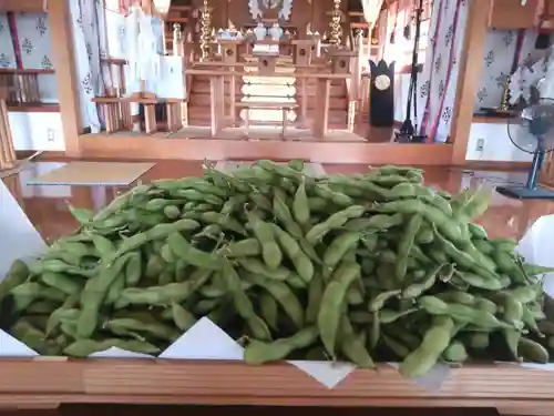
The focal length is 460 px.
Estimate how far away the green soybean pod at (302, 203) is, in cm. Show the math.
Edge pixels: (301, 179), (307, 221)
Physical size ≈ 5.2 cm
Size in the image = √((307 - 301)² + (221 - 179)²) = 42 px
Distance from the camera = focal length × physical size / size in the image = 460 × 5.2 / 42 = 57.0 cm
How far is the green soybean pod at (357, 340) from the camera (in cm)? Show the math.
Edge pixels: (344, 314), (361, 366)
Physical size ≈ 5.5 cm
Size in the image = √((361 - 344)² + (366 - 314)²) = 55 px
Distance from the camera = focal length × physical size / size in the image = 460 × 5.5 / 55 = 46.0 cm
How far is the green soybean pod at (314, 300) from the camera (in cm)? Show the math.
Edge pixels: (318, 272), (309, 322)
Physical size ≈ 5.6 cm
Size in the image = √((318 - 309)² + (322 - 272)²) = 51 px
Distance from the camera = focal length × physical size / size in the image = 460 × 5.6 / 51 = 50.5 cm
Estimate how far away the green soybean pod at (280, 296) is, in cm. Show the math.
Edge pixels: (248, 273), (302, 325)
Physical size ≈ 8.2 cm
Size in the image = √((302 - 248)² + (325 - 273)²) = 75 px
Distance from the camera = focal length × physical size / size in the image = 460 × 8.2 / 75 = 50.3 cm
